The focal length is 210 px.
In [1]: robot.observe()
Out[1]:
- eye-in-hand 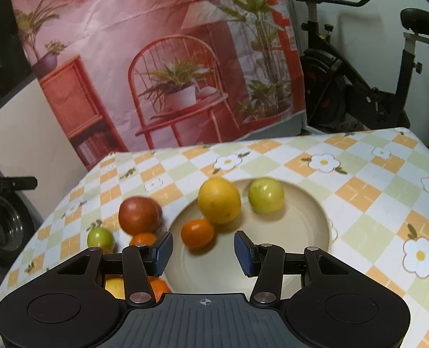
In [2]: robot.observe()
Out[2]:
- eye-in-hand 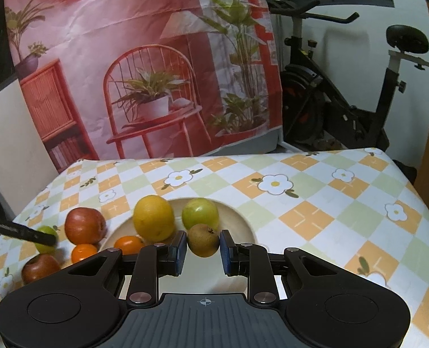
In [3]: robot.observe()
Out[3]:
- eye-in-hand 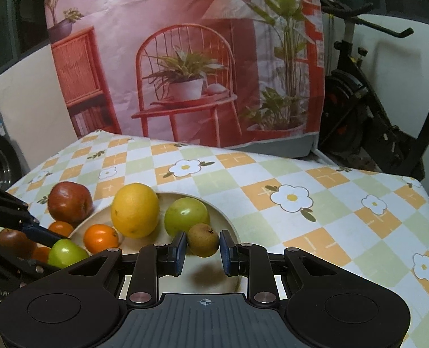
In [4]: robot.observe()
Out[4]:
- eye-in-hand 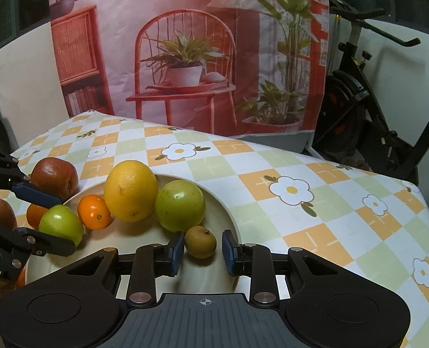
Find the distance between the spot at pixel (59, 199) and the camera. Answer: 17.3 cm
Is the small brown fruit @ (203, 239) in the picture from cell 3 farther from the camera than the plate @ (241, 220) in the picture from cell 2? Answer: no
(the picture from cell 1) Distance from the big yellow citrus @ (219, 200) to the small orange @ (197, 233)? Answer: 4.6 cm
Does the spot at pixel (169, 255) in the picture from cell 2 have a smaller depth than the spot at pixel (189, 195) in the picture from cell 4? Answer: yes
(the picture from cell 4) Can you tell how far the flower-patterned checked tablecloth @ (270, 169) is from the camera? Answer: 28.7 cm
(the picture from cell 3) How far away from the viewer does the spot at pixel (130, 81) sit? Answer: 75.1 cm
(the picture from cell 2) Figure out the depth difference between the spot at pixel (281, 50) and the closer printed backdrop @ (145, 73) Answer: 27.7 cm
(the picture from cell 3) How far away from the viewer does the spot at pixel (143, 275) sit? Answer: 6.7 cm
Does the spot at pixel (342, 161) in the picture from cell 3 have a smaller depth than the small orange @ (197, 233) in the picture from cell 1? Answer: no
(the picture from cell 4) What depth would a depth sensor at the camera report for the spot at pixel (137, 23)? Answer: 61.6 cm
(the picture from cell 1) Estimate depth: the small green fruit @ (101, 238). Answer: 26.9 cm
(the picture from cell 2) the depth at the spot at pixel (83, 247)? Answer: 23.8 cm
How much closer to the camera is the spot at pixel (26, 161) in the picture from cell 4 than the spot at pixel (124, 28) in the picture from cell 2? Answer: 33.0 cm
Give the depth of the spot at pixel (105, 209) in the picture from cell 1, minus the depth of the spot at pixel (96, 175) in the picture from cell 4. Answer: 11.5 cm
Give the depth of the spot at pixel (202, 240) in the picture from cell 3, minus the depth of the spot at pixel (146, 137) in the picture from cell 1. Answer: -76.6 cm
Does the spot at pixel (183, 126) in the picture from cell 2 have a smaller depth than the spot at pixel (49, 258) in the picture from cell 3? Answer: no
